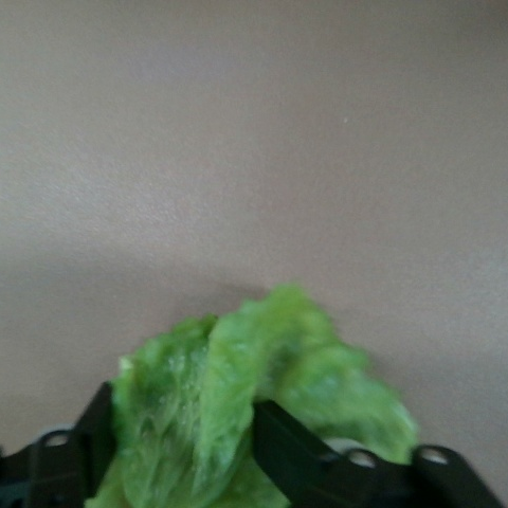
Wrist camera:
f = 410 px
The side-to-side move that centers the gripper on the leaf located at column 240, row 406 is 16 millimetres to the right.
